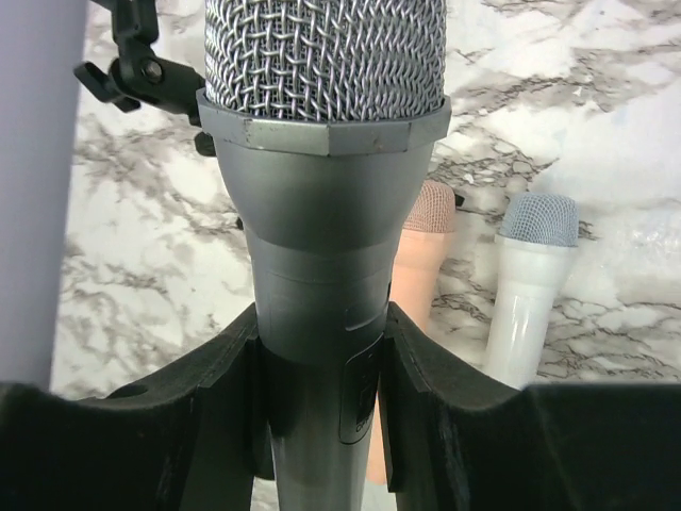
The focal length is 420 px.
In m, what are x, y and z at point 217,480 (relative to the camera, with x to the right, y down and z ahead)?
(-0.022, 0.039, 0.073)

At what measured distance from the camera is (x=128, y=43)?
0.176 m

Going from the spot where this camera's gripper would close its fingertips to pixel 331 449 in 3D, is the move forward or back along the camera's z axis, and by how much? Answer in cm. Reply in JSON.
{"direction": "back", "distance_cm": 2.8}

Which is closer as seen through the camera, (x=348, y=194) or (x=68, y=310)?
(x=348, y=194)

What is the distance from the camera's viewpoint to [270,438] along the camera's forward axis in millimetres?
124

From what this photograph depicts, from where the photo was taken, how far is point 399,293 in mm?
279

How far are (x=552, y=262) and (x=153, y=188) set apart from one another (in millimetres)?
387

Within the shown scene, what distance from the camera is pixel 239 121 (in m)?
0.074

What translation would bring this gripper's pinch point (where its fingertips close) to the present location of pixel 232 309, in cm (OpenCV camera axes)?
(-10.1, 3.0, 25.6)

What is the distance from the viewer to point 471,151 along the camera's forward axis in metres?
0.300

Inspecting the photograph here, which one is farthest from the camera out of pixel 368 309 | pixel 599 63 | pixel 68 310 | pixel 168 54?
pixel 68 310

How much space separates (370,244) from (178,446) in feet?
0.172

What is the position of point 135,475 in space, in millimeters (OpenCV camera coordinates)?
(-26, 27, 51)

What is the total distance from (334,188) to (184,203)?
0.383 m

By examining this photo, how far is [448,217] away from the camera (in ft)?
0.863

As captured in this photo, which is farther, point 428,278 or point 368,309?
point 428,278

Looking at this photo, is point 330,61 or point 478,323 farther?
point 478,323

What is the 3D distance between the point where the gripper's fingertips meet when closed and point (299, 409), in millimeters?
42

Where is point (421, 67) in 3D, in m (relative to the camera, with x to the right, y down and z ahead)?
(0.015, -0.036, 0.079)

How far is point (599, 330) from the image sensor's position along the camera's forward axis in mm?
273

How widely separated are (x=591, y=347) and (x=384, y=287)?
0.237m

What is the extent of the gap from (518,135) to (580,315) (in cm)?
12.9

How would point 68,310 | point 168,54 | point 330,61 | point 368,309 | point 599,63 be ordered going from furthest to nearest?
1. point 68,310
2. point 168,54
3. point 599,63
4. point 368,309
5. point 330,61

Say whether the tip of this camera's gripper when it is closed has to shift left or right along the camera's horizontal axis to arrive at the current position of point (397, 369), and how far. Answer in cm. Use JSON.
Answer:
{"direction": "right", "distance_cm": 1.8}

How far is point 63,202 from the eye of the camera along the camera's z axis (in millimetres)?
541

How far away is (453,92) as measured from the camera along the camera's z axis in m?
0.303
